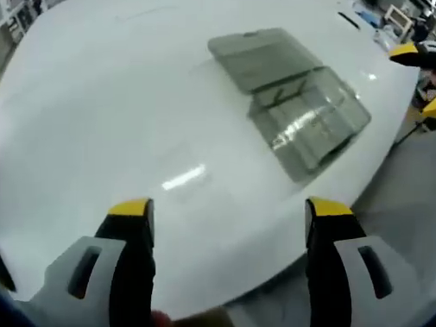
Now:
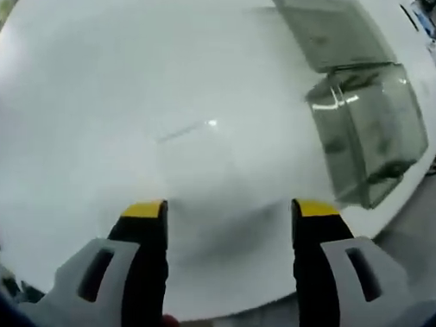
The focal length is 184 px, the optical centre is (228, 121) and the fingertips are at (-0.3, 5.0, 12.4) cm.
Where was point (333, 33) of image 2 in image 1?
[263, 62]
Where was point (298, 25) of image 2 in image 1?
[230, 67]
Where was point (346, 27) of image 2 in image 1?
[275, 54]
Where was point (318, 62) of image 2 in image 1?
[247, 89]
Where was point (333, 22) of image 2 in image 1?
[264, 54]
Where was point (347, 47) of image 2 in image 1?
[274, 70]
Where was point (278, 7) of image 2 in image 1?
[216, 57]
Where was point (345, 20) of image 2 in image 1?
[275, 48]
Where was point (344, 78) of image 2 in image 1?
[273, 94]
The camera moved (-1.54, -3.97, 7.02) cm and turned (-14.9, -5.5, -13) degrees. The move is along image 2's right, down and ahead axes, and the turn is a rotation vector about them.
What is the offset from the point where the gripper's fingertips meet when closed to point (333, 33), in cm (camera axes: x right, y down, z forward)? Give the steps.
In image 1: (263, 62)
Lens distortion: too large to triangulate
Depth by eye ≈ 16.5 cm
Right of the camera ≈ 11.9 cm
Down from the camera ≈ -10.0 cm
From the fingertips = (right, down, depth) - fingertips = (11.9, -10.0, 16.5) - (-0.3, 5.0, 12.4) = (12.2, -15.0, 4.1) cm
Between the fingers? no
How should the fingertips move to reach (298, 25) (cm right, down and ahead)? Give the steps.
In image 1: (230, 67)
Lens distortion: too large to triangulate
Depth by eye ≈ 14.1 cm
Right of the camera ≈ 6.3 cm
Down from the camera ≈ -8.7 cm
From the fingertips = (right, down, depth) - fingertips = (6.3, -8.7, 14.1) - (-0.3, 5.0, 12.4) = (6.6, -13.7, 1.7) cm
Between the fingers? no
